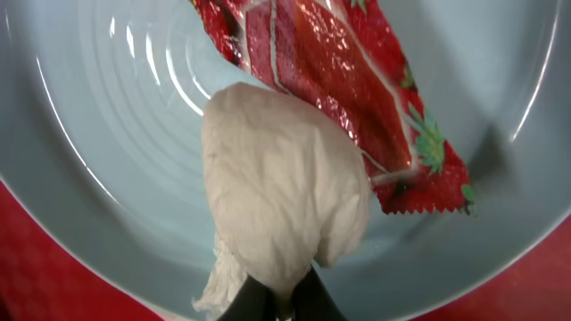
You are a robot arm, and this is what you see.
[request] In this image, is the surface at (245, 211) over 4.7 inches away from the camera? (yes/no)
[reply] no
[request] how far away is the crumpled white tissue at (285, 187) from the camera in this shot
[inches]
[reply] approx. 2.6 inches
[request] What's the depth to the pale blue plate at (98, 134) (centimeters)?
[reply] approx. 10.8 centimeters
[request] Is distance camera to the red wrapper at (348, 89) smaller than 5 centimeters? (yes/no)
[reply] no
